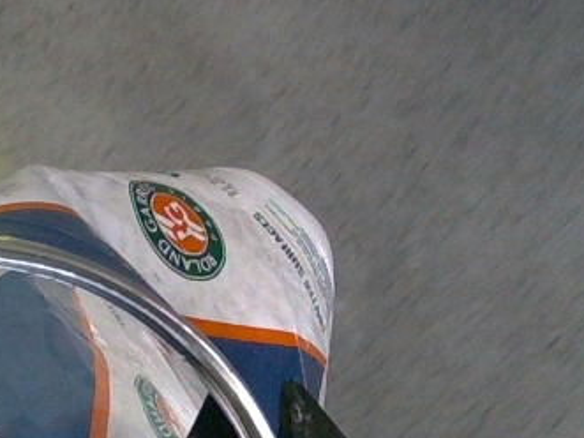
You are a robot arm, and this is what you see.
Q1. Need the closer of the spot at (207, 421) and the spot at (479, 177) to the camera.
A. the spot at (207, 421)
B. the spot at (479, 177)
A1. A. the spot at (207, 421)

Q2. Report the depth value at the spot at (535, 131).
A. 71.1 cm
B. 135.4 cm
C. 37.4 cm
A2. C. 37.4 cm

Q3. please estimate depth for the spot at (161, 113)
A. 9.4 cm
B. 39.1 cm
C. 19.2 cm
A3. B. 39.1 cm

